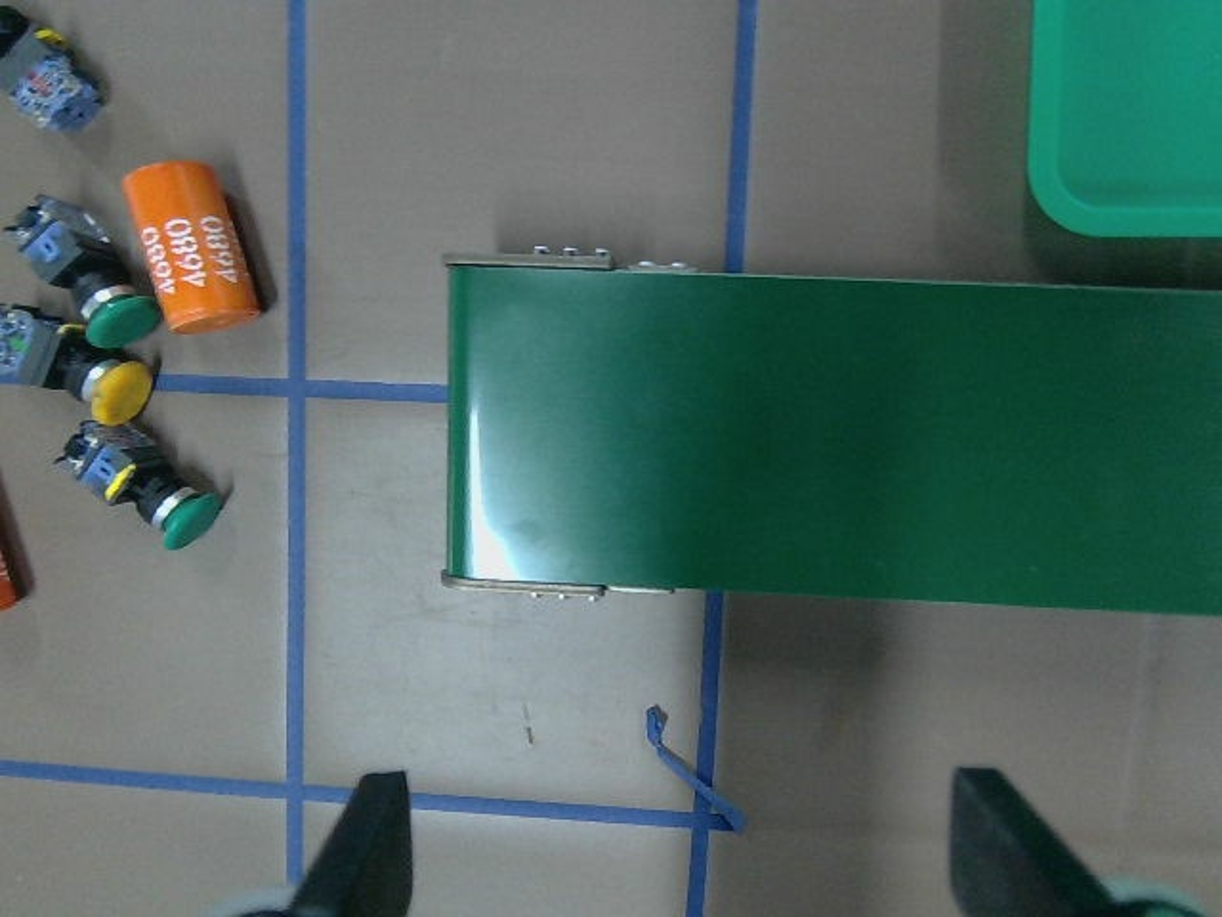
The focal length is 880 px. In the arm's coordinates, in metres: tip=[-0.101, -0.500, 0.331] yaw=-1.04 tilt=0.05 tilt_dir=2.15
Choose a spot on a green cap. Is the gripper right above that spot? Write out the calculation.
Green cap: at (121, 319)
Spot straight below the gripper: (671, 523)
Gap right in the picture ~ -0.286 m
Gap up in the picture ~ 0.101 m
Picture right, in the arm's axes = (cos(yaw), sin(yaw)) = (cos(-1.04), sin(-1.04)) = (0.506, -0.862)
Picture up, in the arm's axes = (-sin(yaw), cos(yaw)) = (0.862, 0.506)
Move = gap right * picture right + gap up * picture up = -0.286 * (0.506, -0.862) + 0.101 * (0.862, 0.506) = (-0.058, 0.298) m
Goal = tip + move = (-0.101, -0.500) + (-0.058, 0.298) = (-0.159, -0.202) m
Length of the move = sqrt((-0.058)**2 + 0.298**2) = 0.304 m
Lined up (within 0.02 m)? 0.304 >= 0.02, so no
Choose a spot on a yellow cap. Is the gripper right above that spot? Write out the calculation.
Yellow cap: at (121, 392)
Spot straight below the gripper: (671, 523)
Gap right in the picture ~ -0.294 m
Gap up in the picture ~ 0.062 m
Picture right, in the arm's axes = (cos(yaw), sin(yaw)) = (cos(-1.04), sin(-1.04)) = (0.506, -0.862)
Picture up, in the arm's axes = (-sin(yaw), cos(yaw)) = (0.862, 0.506)
Move = gap right * picture right + gap up * picture up = -0.294 * (0.506, -0.862) + 0.062 * (0.862, 0.506) = (-0.095, 0.285) m
Goal = tip + move = (-0.101, -0.500) + (-0.095, 0.285) = (-0.196, -0.215) m
Length of the move = sqrt((-0.095)**2 + 0.285**2) = 0.300 m
Lined up (within 0.02 m)? 0.300 >= 0.02, so no
